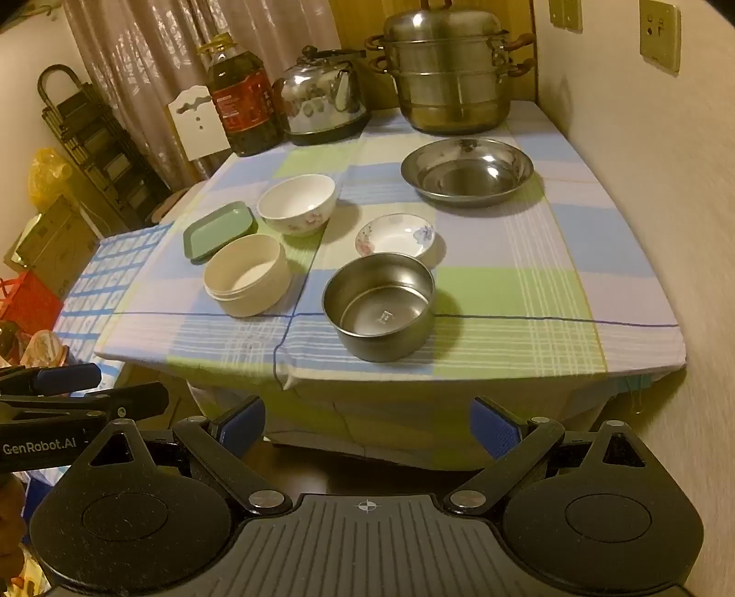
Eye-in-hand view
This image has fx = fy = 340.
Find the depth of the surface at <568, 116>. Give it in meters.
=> It's roughly 0.546 meters from the lens.
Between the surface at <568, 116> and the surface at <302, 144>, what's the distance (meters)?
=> Straight line: 0.632 meters.
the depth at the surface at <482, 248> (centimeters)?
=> Estimated at 41.3 centimeters.
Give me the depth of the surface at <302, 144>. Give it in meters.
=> Depth: 0.768 meters.
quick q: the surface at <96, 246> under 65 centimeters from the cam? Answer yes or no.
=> no
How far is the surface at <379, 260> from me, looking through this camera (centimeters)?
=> That's 37.5 centimeters.
